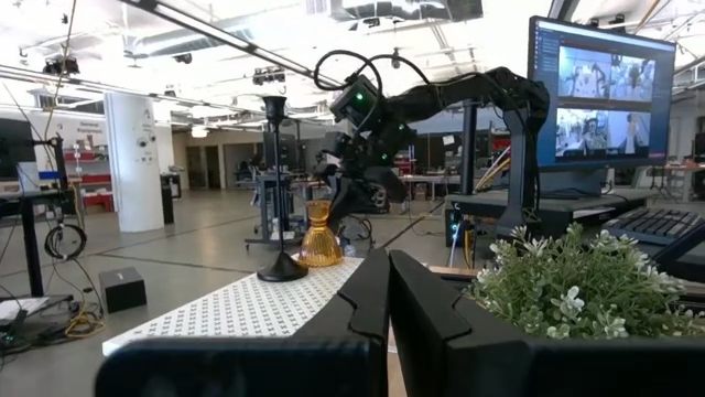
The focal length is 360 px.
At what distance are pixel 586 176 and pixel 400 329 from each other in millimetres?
1170

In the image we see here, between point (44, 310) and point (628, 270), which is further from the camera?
point (44, 310)

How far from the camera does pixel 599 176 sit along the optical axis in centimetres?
104.7

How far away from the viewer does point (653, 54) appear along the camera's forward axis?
1.068 metres

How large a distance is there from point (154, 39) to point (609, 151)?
4809 mm

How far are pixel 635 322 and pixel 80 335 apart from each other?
3.035 m

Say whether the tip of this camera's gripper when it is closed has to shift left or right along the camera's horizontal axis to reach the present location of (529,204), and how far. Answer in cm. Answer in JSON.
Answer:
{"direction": "right", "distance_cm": 33.2}

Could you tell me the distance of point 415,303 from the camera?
0.075 metres

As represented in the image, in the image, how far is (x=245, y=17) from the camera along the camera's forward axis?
3792 mm

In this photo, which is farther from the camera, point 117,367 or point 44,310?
point 44,310

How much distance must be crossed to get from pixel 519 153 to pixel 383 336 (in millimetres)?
720

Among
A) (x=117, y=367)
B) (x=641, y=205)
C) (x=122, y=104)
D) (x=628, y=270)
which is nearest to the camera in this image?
(x=117, y=367)

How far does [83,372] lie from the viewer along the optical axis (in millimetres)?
1995

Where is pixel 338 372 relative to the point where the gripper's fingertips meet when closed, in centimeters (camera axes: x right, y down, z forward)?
(-1.2, -0.2, -7.4)

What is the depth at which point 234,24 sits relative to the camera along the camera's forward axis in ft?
12.765

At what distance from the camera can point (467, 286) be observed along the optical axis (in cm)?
69.8

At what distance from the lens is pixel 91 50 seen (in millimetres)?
4347

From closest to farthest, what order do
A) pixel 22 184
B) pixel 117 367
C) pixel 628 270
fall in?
pixel 117 367, pixel 628 270, pixel 22 184

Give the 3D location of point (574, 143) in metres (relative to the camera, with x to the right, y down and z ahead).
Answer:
(0.588, -0.154, 0.954)

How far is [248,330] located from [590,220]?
870mm

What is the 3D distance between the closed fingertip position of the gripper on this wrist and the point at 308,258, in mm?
408

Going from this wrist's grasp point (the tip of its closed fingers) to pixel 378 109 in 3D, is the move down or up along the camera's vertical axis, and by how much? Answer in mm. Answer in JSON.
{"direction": "up", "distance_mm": 161}

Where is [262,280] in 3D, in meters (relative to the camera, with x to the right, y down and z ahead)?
(-0.107, 0.091, 0.410)

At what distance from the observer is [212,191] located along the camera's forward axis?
5.644 metres

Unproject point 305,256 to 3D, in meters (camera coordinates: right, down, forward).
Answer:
(-0.072, 0.079, 0.509)

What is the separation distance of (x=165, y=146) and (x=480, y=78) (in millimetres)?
5409
